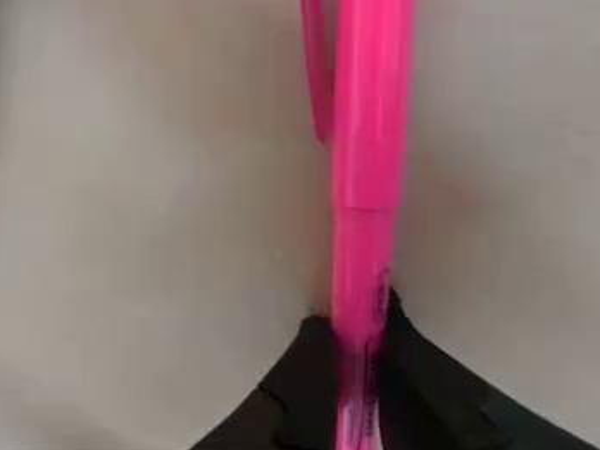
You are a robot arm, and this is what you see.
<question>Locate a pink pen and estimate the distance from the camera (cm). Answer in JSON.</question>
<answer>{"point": [352, 121], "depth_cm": 8.1}</answer>
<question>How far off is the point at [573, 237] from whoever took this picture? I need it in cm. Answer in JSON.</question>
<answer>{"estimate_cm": 8.4}</answer>
